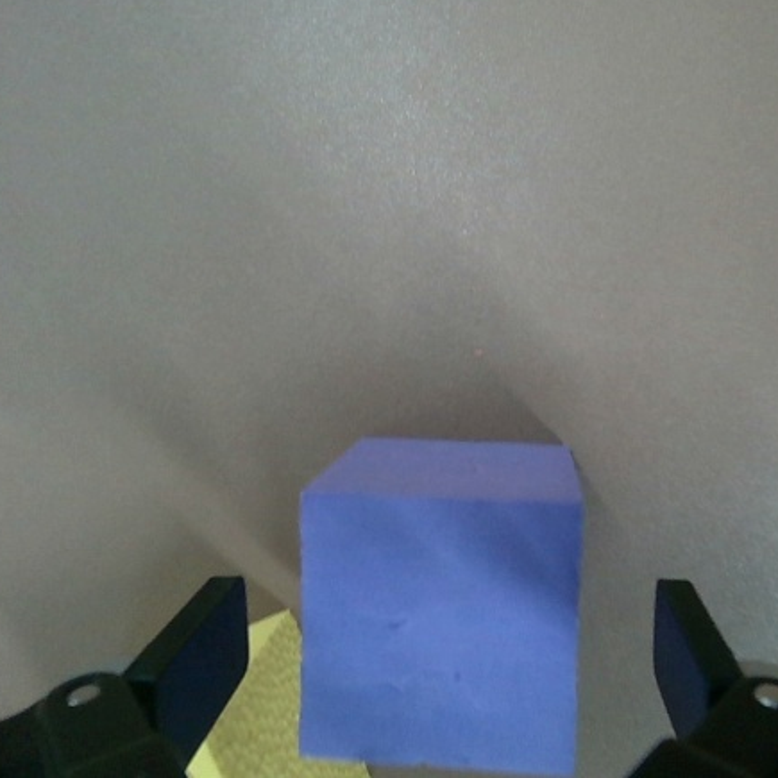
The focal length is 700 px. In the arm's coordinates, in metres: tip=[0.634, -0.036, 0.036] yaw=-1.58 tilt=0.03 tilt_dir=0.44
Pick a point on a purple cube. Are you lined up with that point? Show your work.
Purple cube: pixel (442, 546)
Going straight down, the gripper lands at: (450, 618)
Offset right in the picture ≈ 0.001 m
Offset up in the picture ≈ 0.024 m
Picture right, in the arm's axes = (cos(yaw), sin(yaw)) = (cos(-1.58), sin(-1.58)) = (-0.009, -1.000)
Picture up, in the arm's axes = (-sin(yaw), cos(yaw)) = (1.000, -0.009)
Move = offset right × picture right + offset up × picture up = 0.001 × (-0.009, -1.000) + 0.024 × (1.000, -0.009) = (0.024, -0.001) m
New position = tip + move = (0.634, -0.036) + (0.024, -0.001) = (0.658, -0.037) m
Distance to move = √(0.024² + (-0.001)²) = 0.024 m
Lined up (within 0.02 m)? 0.024 ≥ 0.02, so no
